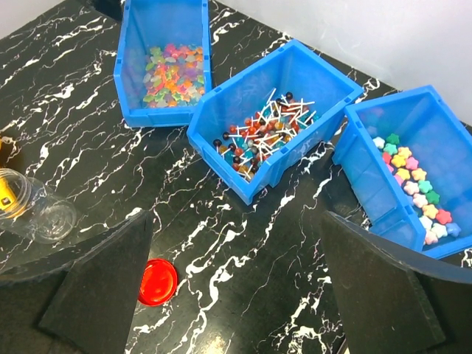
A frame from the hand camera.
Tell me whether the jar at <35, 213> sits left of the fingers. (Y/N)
Y.
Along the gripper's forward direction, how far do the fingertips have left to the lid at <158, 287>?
It's 67 mm.
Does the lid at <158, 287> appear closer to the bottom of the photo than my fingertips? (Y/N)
Y.
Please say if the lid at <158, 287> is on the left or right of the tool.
Confirmed: left.
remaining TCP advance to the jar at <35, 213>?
Roughly 124 mm ahead of the tips.
